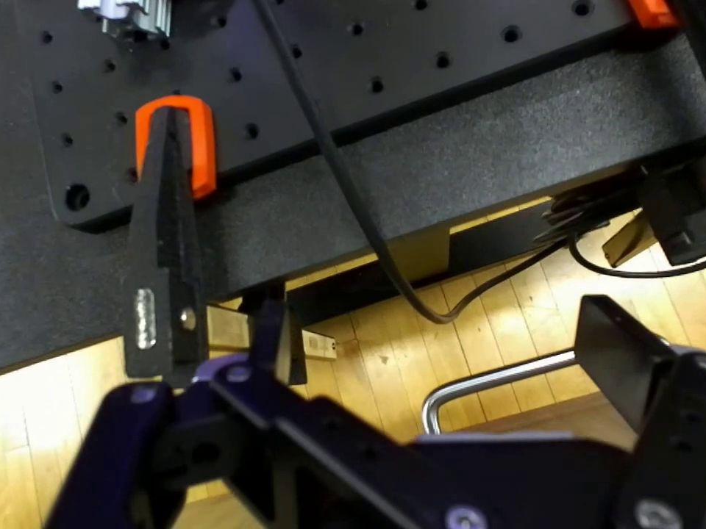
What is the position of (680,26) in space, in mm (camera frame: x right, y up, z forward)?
(107, 78, 179)

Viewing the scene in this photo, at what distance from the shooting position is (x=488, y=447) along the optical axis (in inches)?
3.75

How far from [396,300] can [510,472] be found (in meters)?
0.89

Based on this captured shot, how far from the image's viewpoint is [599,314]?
0.15m

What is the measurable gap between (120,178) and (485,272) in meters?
0.82

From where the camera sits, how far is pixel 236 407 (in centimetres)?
10.3

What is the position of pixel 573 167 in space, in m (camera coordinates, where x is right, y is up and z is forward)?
(0.080, 0.036, 0.198)

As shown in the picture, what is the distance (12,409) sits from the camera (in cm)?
107.8

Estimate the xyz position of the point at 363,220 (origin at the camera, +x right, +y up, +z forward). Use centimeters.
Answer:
(0.4, 1.6, 19.7)

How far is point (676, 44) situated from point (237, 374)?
0.638 ft

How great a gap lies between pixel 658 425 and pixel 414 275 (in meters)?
0.74

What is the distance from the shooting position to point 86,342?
0.22 meters

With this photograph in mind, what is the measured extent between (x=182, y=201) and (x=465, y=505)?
15.6 centimetres

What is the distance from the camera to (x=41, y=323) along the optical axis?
0.22 metres

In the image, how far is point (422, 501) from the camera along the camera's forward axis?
0.241 feet

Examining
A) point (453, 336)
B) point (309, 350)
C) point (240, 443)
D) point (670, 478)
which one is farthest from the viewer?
point (453, 336)

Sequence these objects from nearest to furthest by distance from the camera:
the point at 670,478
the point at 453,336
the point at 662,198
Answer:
1. the point at 670,478
2. the point at 662,198
3. the point at 453,336

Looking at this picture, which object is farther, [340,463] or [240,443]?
[240,443]

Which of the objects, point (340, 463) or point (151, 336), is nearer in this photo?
point (340, 463)

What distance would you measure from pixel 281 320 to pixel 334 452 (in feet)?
0.21

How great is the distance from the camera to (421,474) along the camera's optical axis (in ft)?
0.26

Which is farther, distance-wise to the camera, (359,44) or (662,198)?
(662,198)

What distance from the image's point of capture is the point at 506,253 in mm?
882
